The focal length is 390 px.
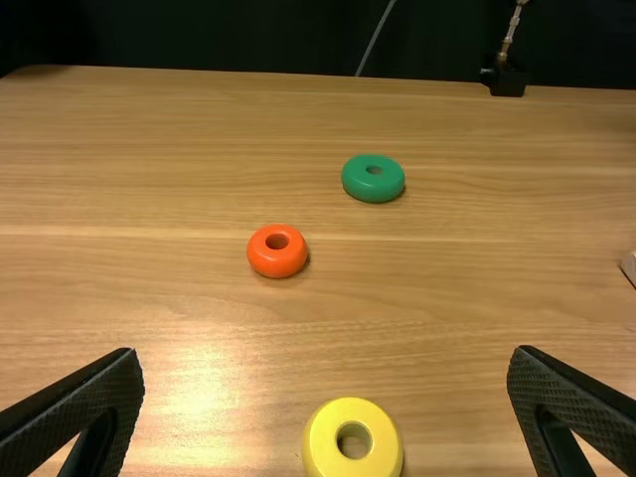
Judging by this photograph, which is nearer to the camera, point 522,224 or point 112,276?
point 112,276

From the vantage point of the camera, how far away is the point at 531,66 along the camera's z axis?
2.106 ft

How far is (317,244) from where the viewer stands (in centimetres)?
30.5

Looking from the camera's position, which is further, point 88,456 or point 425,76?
point 425,76

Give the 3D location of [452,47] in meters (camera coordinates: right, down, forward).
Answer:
(0.196, -0.283, 0.576)

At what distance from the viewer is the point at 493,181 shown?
38.5 centimetres

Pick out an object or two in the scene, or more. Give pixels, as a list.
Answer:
- yellow ring (323, 437)
- orange ring (260, 248)

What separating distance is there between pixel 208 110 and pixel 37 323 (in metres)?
0.309

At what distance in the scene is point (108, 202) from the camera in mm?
331

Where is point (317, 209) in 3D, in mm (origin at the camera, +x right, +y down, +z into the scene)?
(-3, -24, 339)

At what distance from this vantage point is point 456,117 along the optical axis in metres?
0.490

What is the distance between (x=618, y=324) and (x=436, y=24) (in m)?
0.472

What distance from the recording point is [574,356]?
0.794 ft

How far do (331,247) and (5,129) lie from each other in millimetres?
385

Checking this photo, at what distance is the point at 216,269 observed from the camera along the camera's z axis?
0.281 m

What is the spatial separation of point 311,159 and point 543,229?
0.735 ft

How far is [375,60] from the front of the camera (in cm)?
58.1

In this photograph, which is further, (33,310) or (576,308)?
(576,308)
